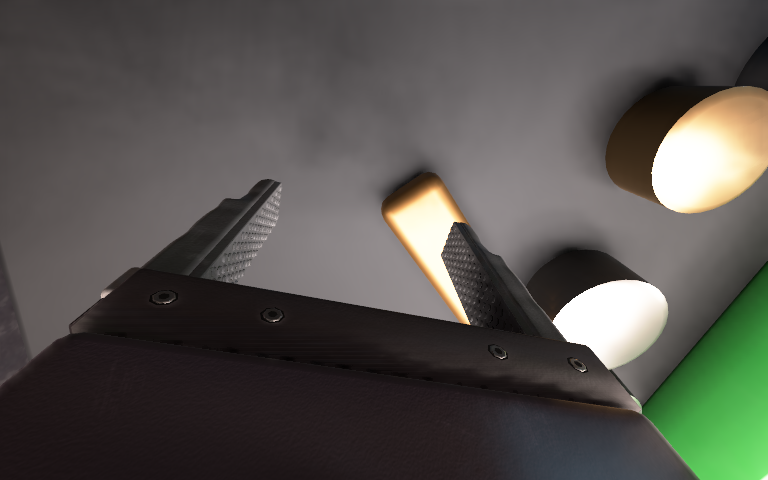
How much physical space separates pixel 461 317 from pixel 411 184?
11.9cm

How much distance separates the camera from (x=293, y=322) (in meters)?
0.066

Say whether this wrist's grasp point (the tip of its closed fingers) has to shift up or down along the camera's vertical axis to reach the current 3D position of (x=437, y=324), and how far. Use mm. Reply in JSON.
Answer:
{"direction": "down", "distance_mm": 31}

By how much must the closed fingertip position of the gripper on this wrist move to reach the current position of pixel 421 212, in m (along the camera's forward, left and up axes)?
(0.039, -0.036, 0.008)

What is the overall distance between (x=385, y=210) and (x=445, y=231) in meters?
0.045

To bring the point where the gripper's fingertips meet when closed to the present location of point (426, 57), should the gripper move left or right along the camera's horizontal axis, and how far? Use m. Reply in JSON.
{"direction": "right", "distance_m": 0.037}

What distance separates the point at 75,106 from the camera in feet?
0.696

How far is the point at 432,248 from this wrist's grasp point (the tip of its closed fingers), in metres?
0.070

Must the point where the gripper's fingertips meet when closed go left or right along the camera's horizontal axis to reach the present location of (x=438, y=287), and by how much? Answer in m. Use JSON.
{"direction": "right", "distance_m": 0.053}

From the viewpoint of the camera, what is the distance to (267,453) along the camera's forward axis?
0.139 ft

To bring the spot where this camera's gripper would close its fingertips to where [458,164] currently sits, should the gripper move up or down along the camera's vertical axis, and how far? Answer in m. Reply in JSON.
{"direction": "up", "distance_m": 0.045}

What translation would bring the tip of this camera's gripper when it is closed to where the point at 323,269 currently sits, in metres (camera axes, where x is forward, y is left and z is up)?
(0.089, 0.041, -0.035)

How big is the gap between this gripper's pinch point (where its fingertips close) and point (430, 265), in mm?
79

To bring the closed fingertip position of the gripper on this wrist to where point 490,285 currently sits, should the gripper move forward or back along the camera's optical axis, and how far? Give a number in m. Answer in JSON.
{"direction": "back", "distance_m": 0.056}

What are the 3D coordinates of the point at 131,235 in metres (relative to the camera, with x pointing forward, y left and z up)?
(0.253, 0.197, 0.004)

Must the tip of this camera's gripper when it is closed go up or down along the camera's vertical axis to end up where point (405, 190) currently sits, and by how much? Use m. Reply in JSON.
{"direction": "up", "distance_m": 0.024}

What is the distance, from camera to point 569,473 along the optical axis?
0.166 ft

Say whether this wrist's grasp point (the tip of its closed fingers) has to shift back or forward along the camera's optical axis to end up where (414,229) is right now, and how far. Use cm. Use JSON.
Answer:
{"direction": "forward", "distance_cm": 4.4}

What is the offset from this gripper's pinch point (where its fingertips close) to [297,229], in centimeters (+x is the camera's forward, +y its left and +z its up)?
(7.2, 5.9, -0.2)

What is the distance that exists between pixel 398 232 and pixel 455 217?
0.041 metres
